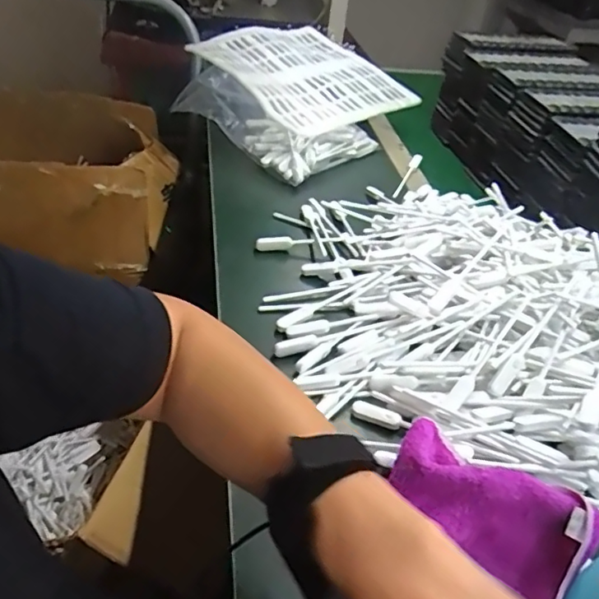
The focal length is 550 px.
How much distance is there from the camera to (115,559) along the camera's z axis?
562 mm

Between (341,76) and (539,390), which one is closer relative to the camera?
(539,390)

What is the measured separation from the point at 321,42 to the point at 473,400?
78.4 cm

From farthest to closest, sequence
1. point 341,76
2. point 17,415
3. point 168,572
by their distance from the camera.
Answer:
1. point 341,76
2. point 168,572
3. point 17,415

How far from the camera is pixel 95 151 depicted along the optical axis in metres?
1.03

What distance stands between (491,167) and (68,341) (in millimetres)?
713

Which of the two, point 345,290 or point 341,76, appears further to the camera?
point 341,76

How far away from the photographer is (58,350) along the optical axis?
0.953 feet

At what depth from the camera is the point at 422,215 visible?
2.234 feet

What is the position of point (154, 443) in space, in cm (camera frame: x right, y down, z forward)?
(-16.4, 16.2, 61.7)

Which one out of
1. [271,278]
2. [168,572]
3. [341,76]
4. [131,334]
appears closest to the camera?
[131,334]

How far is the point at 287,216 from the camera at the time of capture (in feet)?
2.41

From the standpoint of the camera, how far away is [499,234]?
623 millimetres

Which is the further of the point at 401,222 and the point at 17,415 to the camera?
the point at 401,222

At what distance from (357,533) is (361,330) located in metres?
0.30

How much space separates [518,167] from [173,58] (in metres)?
1.02

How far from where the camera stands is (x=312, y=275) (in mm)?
646

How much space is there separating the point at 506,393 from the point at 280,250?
12.37 inches

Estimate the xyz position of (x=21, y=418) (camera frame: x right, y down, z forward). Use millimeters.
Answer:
(-138, 59, 271)

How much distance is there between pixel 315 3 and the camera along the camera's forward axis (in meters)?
1.54

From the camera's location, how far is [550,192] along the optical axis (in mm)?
720

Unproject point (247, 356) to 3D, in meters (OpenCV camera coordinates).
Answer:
(-0.034, 0.037, 0.358)

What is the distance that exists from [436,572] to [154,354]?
0.20m
